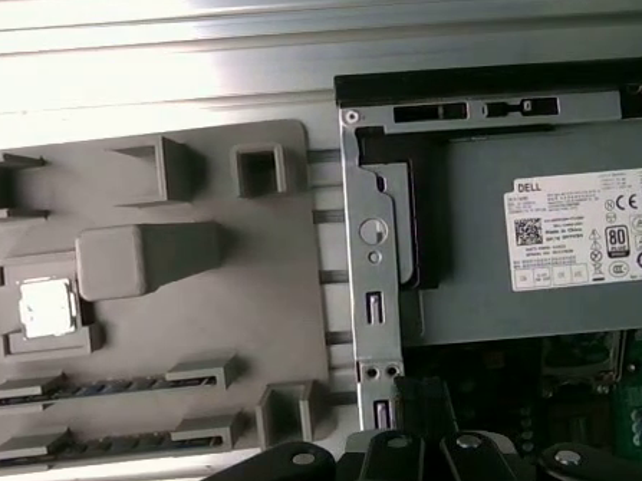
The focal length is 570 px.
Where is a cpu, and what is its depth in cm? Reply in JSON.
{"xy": [43, 305], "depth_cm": 35.1}
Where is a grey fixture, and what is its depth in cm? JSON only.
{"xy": [283, 266], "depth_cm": 36.7}
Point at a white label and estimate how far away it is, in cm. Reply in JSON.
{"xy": [612, 229], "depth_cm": 21.7}
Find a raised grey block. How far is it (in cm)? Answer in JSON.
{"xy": [145, 256], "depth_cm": 23.1}
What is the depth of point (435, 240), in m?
0.213
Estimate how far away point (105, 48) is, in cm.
37.7
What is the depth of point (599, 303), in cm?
21.6
